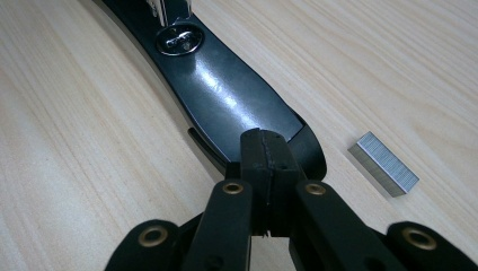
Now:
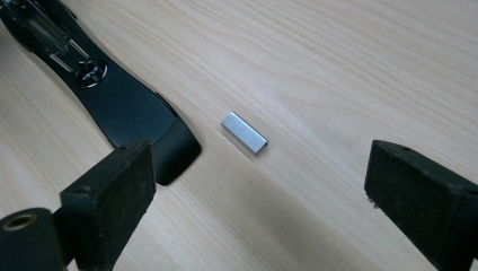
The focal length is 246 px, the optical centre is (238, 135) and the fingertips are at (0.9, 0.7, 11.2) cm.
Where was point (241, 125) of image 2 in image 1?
[382, 150]
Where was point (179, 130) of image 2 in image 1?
[308, 141]
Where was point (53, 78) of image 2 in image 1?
[110, 33]
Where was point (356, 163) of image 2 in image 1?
out of view
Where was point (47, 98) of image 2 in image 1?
[99, 58]
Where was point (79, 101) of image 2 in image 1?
[155, 70]
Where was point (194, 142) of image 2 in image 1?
[322, 161]
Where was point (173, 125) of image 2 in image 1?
[299, 133]
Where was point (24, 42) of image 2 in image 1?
out of view
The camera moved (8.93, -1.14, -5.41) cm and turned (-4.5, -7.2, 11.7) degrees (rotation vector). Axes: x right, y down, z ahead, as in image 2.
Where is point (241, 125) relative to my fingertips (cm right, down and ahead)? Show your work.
Same point in image 1: (382, 150)
Lens distortion: small
Without the rotation = (382, 150) rotated by (4.5, 7.2, -11.7) degrees = (425, 96)
Parallax in x = 425 − 241 = 184 px
Pixels from centre = 425 − 238 = 187 px
Depth = (focal length × move right − pixels from centre × move ahead) / parallax = (246 × 8.93 − 187 × (-5.41)) / 184 = (2196.78 − (-1011.67)) / 184 = 3208.45 / 184 = 17.4 cm
Right of the camera = (x − centre x) × depth / focal length = (241 − 238) × 17.4 / 246 = 0.2 cm
Down from the camera = (y − centre y) × depth / focal length = (125 − 135) × 17.4 / 246 = -0.7 cm
Offset = (right, down, depth) − fingertips = (0.2, -0.7, 17.4) − (0.9, 0.7, 11.2) = (-0.7, -1.4, 6.2) cm
Between the fingers? no
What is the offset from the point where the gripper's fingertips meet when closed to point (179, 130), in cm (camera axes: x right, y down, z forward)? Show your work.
Same point in image 1: (308, 141)
Lens distortion: small
Without the rotation = (308, 141) rotated by (4.5, 7.2, -11.7) degrees = (341, 103)
Parallax in x = 341 − 179 = 162 px
Pixels from centre = 341 − 238 = 103 px
Depth = (focal length × move right − pixels from centre × move ahead) / parallax = (246 × 8.93 − 103 × (-5.41)) / 162 = (2196.78 − (-557.23)) / 162 = 2754.01 / 162 = 17.0 cm
Right of the camera = (x − centre x) × depth / focal length = (179 − 238) × 17.0 / 246 = -4.1 cm
Down from the camera = (y − centre y) × depth / focal length = (130 − 135) × 17.0 / 246 = -0.3 cm
Offset = (right, down, depth) − fingertips = (-4.1, -0.3, 17.0) − (0.9, 0.7, 11.2) = (-5.0, -1.0, 5.8) cm
Between the fingers? no
